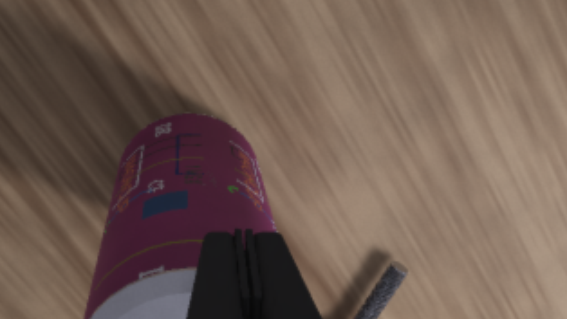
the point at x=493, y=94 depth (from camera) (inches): 10.9
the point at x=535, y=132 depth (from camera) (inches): 11.4
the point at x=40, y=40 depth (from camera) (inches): 9.1
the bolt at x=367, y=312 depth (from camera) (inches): 12.2
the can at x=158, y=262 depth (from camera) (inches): 6.1
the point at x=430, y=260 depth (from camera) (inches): 12.4
